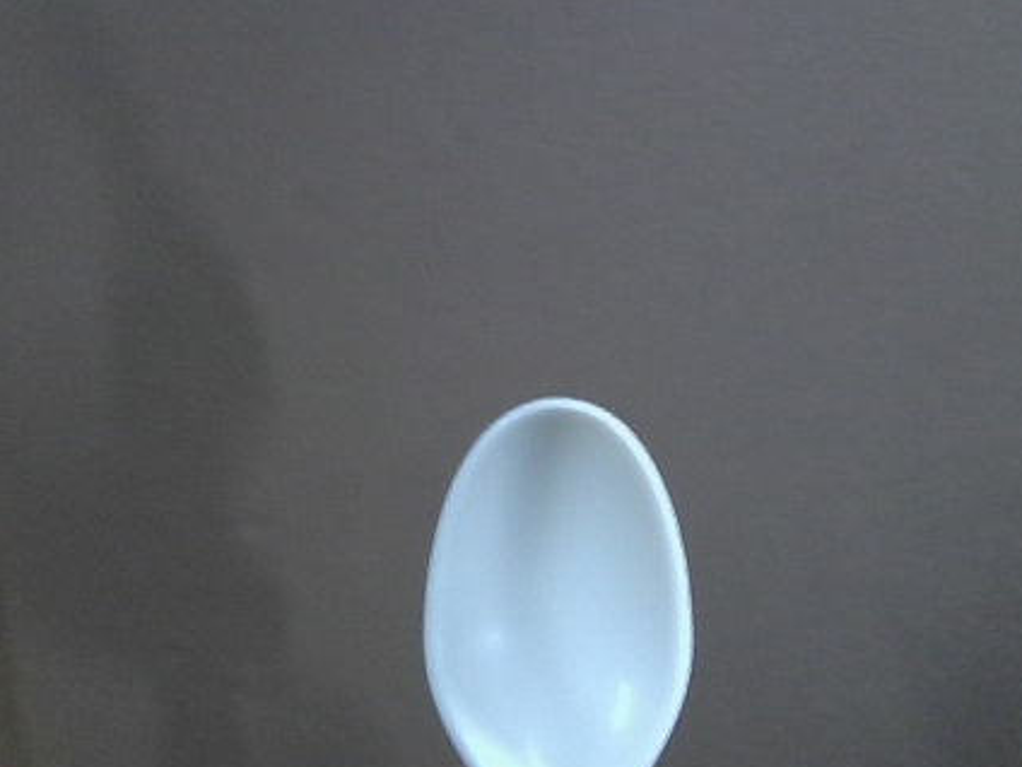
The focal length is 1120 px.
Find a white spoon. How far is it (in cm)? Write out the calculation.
Pixel: (558, 582)
Edge pixels: (427, 668), (688, 668)
Span in pixels = 688 - 427 = 261 px
True span ~ 3.6 cm
Depth = focal length * true span / span in pixels = 1120 * 3.6 / 261 = 15.4 cm
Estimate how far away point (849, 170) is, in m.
0.237
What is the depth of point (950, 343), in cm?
24.1
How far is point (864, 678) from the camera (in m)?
0.241
